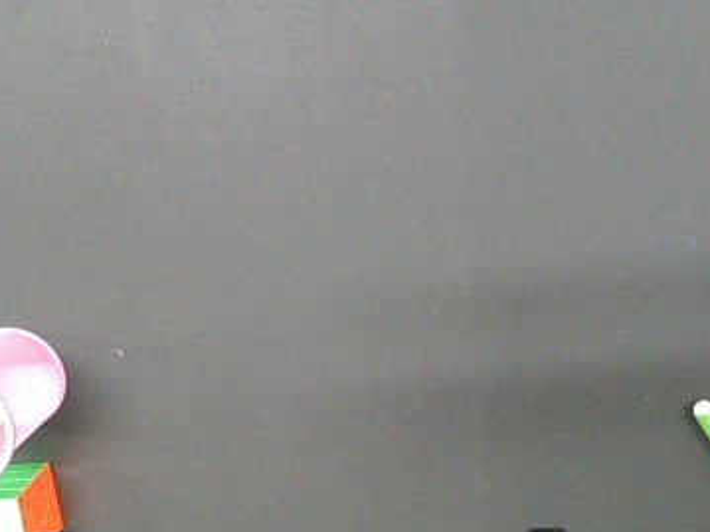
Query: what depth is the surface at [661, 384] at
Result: 56.7 centimetres from the camera.
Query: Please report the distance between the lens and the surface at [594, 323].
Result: That's 55.9 centimetres.
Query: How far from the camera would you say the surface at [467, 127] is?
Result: 53.3 centimetres or so.
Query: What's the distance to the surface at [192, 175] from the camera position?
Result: About 54.8 centimetres from the camera.
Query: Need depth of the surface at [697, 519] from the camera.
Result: Approximately 58.8 centimetres.
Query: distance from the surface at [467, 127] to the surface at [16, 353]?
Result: I'd say 35.9 centimetres.
